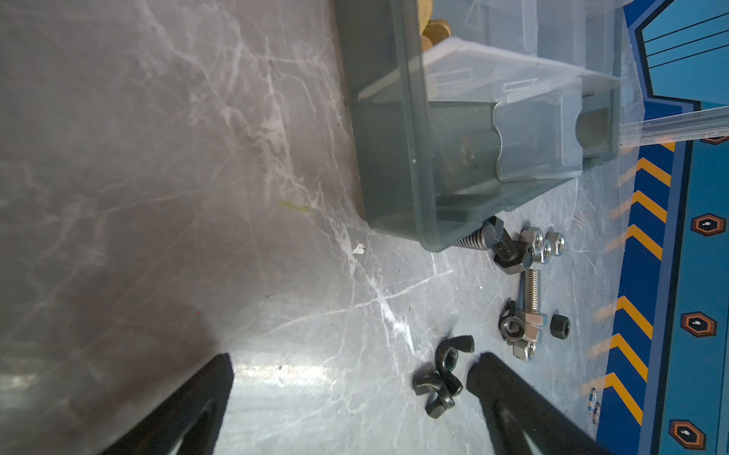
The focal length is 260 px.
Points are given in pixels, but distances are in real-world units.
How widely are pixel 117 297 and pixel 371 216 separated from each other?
0.10 m

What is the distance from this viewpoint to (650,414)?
50.9cm

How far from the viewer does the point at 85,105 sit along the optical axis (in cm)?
7.8

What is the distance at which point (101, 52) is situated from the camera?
0.260 feet

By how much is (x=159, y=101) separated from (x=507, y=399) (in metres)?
0.15

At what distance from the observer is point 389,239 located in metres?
0.15

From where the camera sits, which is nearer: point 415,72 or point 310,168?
point 415,72

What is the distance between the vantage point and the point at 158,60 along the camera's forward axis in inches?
3.43

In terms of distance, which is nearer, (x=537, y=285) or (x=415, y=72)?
(x=415, y=72)

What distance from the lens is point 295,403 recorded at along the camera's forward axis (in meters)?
0.12

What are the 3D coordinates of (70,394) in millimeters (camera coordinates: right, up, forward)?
(-90, -51, 80)

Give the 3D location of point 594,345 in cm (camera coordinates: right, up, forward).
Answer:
(42.9, -20.7, 45.9)

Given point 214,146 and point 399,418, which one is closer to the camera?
point 214,146

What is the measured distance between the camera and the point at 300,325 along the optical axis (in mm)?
124

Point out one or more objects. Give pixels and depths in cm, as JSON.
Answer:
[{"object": "table", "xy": [157, 196], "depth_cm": 9.0}]

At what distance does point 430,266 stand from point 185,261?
14.3 cm

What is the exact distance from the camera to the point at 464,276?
20.3 cm

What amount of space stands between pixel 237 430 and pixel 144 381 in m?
0.04
